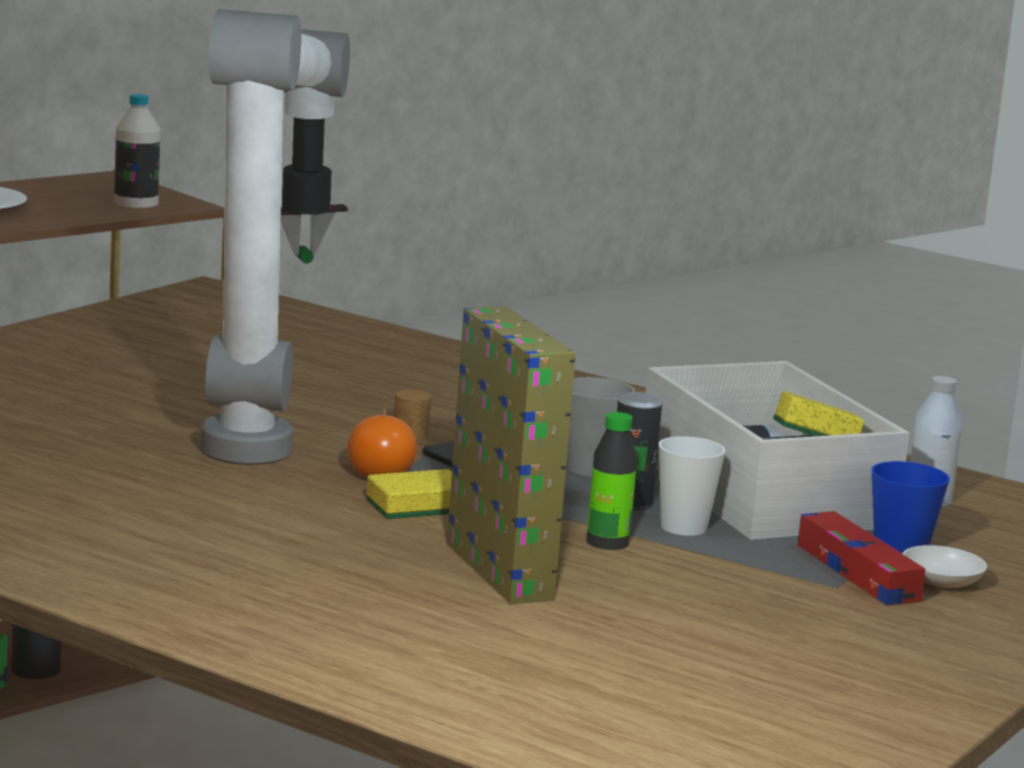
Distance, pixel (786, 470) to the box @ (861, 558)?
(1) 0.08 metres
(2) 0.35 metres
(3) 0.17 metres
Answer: 3
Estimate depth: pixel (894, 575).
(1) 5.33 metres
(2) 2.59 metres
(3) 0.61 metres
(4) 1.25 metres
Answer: 2
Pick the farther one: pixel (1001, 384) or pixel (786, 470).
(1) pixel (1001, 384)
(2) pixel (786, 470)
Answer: 1
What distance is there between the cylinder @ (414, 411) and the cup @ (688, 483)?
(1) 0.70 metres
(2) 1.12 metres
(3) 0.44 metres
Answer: 3
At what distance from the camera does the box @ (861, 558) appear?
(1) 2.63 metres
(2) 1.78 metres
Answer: 1
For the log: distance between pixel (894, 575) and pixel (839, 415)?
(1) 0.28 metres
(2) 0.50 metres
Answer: 1
